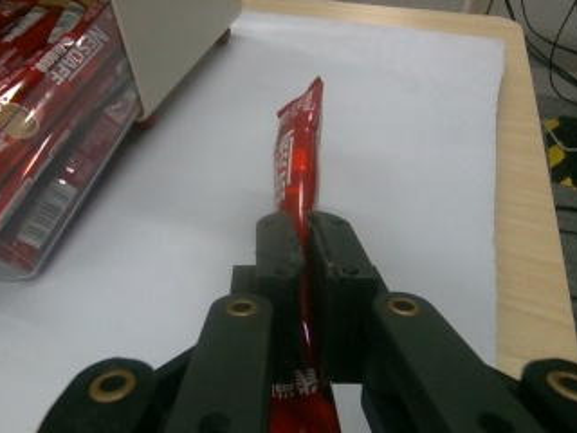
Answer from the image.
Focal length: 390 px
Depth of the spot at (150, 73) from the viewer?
~22.2cm
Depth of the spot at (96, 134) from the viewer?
~19.4cm
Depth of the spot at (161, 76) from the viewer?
~23.4cm
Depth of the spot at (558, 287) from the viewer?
~19.6cm
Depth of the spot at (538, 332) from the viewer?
~17.9cm
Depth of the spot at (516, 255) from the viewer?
~20.8cm
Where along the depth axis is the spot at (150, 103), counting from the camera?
~22.9cm
